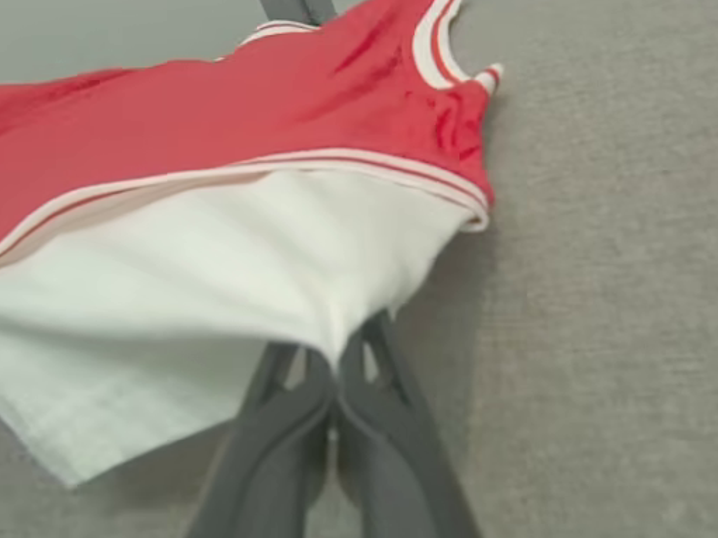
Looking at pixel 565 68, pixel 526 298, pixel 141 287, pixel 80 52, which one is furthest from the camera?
pixel 80 52

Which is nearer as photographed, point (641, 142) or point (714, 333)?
point (714, 333)

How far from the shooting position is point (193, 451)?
6.44 inches

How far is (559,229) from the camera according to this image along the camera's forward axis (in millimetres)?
178

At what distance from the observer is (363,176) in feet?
0.499

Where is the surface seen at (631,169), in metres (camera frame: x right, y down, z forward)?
(0.073, -0.027, 0.186)

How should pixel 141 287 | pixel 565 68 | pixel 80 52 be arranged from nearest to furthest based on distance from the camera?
pixel 141 287, pixel 565 68, pixel 80 52

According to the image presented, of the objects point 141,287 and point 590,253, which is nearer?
point 141,287

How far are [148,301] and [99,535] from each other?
0.210 ft

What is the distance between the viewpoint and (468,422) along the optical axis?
0.147 meters

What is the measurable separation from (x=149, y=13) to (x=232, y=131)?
0.493 meters

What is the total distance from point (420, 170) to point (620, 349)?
0.195ft

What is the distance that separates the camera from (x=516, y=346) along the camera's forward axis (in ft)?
0.513

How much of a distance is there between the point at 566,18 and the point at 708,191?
125mm

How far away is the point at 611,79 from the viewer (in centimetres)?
22.2

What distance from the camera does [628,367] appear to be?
144 millimetres

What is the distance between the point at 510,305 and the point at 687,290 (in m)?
0.038

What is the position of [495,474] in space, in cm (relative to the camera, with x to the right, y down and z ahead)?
(2.7, 4.1, 13.7)

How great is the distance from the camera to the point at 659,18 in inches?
9.62

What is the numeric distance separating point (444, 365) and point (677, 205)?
71 mm

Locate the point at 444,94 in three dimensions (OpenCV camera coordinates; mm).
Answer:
(27, -55, 218)

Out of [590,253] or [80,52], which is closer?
[590,253]

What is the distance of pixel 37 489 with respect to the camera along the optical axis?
0.172m
